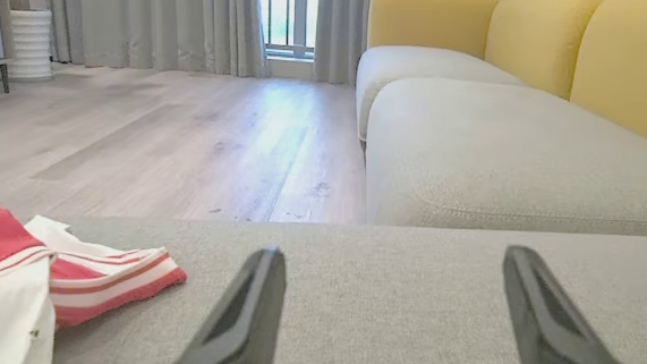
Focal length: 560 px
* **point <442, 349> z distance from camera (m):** 0.31
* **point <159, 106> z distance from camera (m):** 2.77
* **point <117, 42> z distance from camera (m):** 3.83
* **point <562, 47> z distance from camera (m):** 1.74
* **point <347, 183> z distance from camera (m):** 1.82
